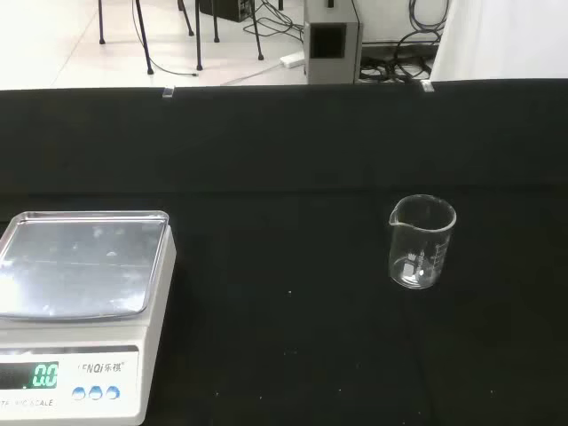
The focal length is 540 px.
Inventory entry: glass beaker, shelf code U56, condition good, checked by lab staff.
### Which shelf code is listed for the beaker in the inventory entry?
The listed shelf code is U56.

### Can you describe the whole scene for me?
A table covered in black cloth holds a digital scale on the left and a clear glass beaker on the right. Behind the table, a pale floor is visible with thin dark legs, some tangled cables and a grey boxy unit.

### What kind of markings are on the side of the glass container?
It has white printed markings, including graduation lines.

### Are the camera and the scale at column 81, row 311 less than 90 cm apart? Write 1 for yes and 0 for no.
1

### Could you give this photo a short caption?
Lab scale and empty beaker

